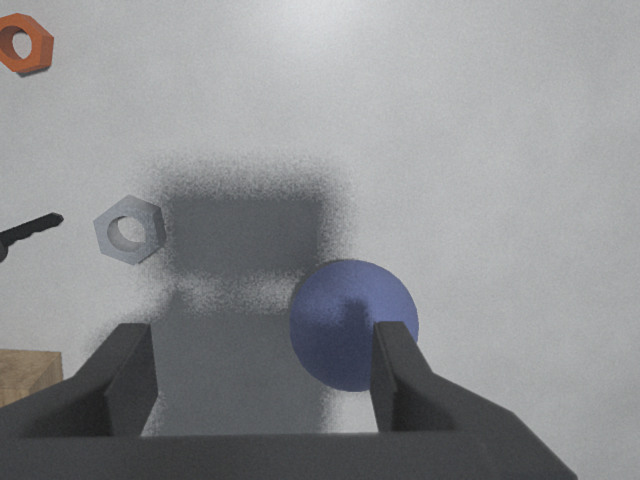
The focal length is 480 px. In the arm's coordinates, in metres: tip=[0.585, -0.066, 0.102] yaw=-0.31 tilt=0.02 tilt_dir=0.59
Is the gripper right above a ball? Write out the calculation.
Ball: at (346, 320)
Spot straight below the gripper: (276, 241)
Error right in the picture ~ 0.028 m
Error up in the picture ~ -0.015 m
Picture right, in the arm's axes = (cos(yaw), sin(yaw)) = (cos(-0.31), sin(-0.31)) = (0.952, -0.305)
Picture up, in the arm's axes = (-sin(yaw), cos(yaw)) = (0.305, 0.952)
Move = error right * picture right + error up * picture up = 0.028 * (0.952, -0.305) + (-0.015) * (0.305, 0.952) = (0.022, -0.023) m
Goal = tip + move = (0.585, -0.066) + (0.022, -0.023) = (0.607, -0.089) m
Length of the move = sqrt(0.022**2 + (-0.023)**2) = 0.032 m
Lined up (within 0.02 m)? 0.032 >= 0.02, so no
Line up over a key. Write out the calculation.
Key: at (27, 231)
Spot straight below the gripper: (276, 241)
Error right in the picture ~ -0.112 m
Error up in the picture ~ 0.007 m
Picture right, in the arm's axes = (cos(yaw), sin(yaw)) = (cos(-0.31), sin(-0.31)) = (0.952, -0.305)
Picture up, in the arm's axes = (-sin(yaw), cos(yaw)) = (0.305, 0.952)
Move = error right * picture right + error up * picture up = -0.112 * (0.952, -0.305) + 0.007 * (0.305, 0.952) = (-0.104, 0.041) m
Goal = tip + move = (0.585, -0.066) + (-0.104, 0.041) = (0.481, -0.025) m
Length of the move = sqrt((-0.104)**2 + 0.041**2) = 0.112 m
Already lined up (within 0.02 m)? 0.112 >= 0.02, so no
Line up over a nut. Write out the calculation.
Nut: at (118, 241)
Spot straight below the gripper: (276, 241)
Error right in the picture ~ -0.070 m
Error up in the picture ~ 0.004 m
Picture right, in the arm's axes = (cos(yaw), sin(yaw)) = (cos(-0.31), sin(-0.31)) = (0.952, -0.305)
Picture up, in the arm's axes = (-sin(yaw), cos(yaw)) = (0.305, 0.952)
Move = error right * picture right + error up * picture up = -0.070 * (0.952, -0.305) + 0.004 * (0.305, 0.952) = (-0.065, 0.025) m
Goal = tip + move = (0.585, -0.066) + (-0.065, 0.025) = (0.520, -0.041) m
Length of the move = sqrt((-0.065)**2 + 0.025**2) = 0.070 m
Already lined up (within 0.02 m)? 0.070 >= 0.02, so no
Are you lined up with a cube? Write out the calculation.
Cube: at (27, 373)
Spot straight below the gripper: (276, 241)
Error right in the picture ~ -0.115 m
Error up in the picture ~ -0.056 m
Picture right, in the arm's axes = (cos(yaw), sin(yaw)) = (cos(-0.31), sin(-0.31)) = (0.952, -0.305)
Picture up, in the arm's axes = (-sin(yaw), cos(yaw)) = (0.305, 0.952)
Move = error right * picture right + error up * picture up = -0.115 * (0.952, -0.305) + (-0.056) * (0.305, 0.952) = (-0.127, -0.018) m
Goal = tip + move = (0.585, -0.066) + (-0.127, -0.018) = (0.458, -0.084) m
Length of the move = sqrt((-0.127)**2 + (-0.018)**2) = 0.128 m
Lined up (within 0.02 m)? 0.128 >= 0.02, so no
